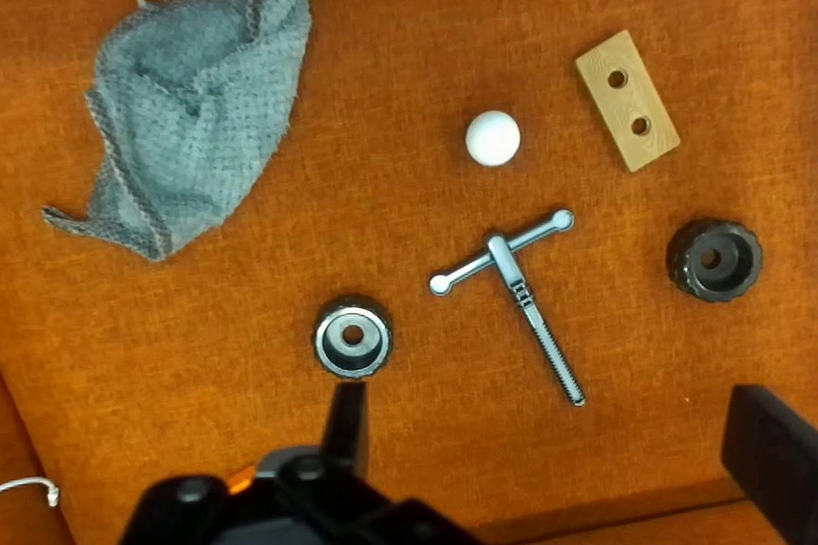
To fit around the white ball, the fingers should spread 1.4 in.
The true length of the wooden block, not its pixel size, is 3.4 in.
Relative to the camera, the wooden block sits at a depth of 17.8 in.
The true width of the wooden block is 1.6 in.
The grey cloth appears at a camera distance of 17.2 in.
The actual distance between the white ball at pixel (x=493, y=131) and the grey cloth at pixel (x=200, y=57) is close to 7.8 in.
